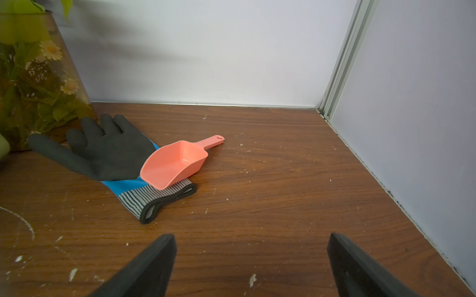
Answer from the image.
* **remaining end effector advance to the smooth plastic handle seen at column 212, row 141:** 0.226m
* **the smooth plastic handle seen at column 212, row 141 side relative to gripper (left/right):** Left
